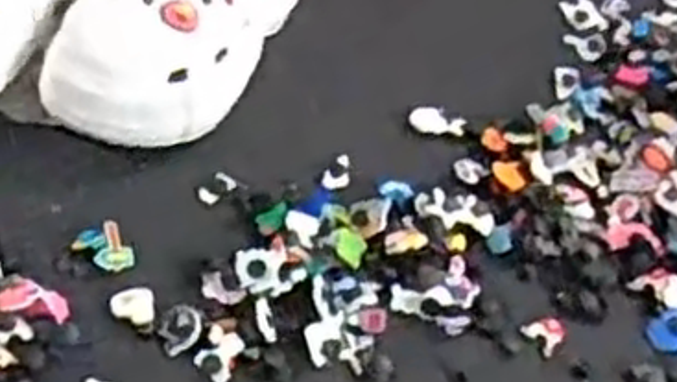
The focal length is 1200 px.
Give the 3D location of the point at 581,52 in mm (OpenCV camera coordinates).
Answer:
(177, -102, 911)

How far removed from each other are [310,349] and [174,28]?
0.21 meters

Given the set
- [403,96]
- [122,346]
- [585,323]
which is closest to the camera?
[122,346]

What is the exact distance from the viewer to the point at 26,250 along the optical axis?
67.8 centimetres

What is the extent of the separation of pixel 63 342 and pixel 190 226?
0.385ft

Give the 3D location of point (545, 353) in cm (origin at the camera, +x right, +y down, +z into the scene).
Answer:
(11.7, 9.3, 72.1)

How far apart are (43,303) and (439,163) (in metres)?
0.28

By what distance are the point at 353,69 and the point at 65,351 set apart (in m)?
0.31

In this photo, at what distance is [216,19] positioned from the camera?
741 mm

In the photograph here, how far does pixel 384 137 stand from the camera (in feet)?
2.65

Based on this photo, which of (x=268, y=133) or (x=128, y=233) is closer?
(x=128, y=233)

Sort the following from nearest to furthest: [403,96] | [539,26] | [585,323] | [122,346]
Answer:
1. [122,346]
2. [585,323]
3. [403,96]
4. [539,26]

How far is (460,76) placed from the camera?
34.03 inches

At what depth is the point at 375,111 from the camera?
0.82m

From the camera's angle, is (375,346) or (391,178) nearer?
(375,346)

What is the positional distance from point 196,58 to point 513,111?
9.31 inches

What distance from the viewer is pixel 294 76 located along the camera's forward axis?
0.82 m

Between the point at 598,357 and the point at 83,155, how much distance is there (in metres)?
0.33

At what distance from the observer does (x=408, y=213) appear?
29.64 inches

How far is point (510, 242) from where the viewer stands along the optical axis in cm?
75.8

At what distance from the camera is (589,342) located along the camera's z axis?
726mm

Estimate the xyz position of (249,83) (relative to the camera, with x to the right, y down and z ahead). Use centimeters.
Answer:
(-5.8, -7.0, 79.0)
